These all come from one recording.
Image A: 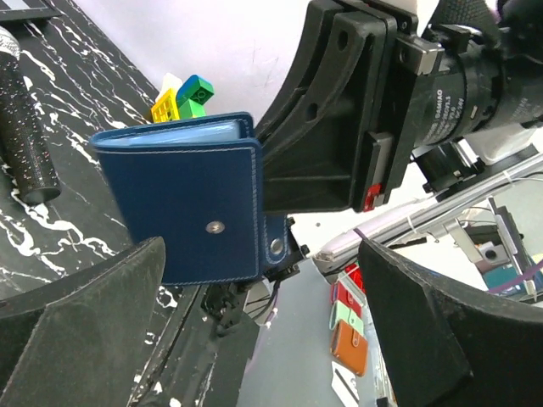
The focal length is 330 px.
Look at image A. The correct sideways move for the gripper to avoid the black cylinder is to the right.
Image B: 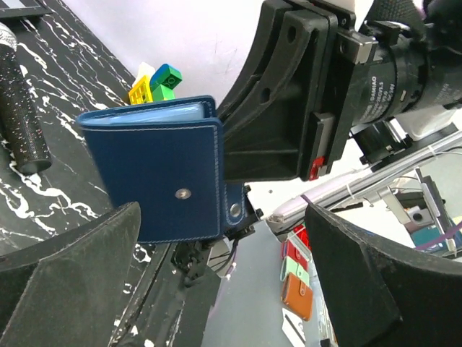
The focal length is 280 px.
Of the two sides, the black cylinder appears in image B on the left.
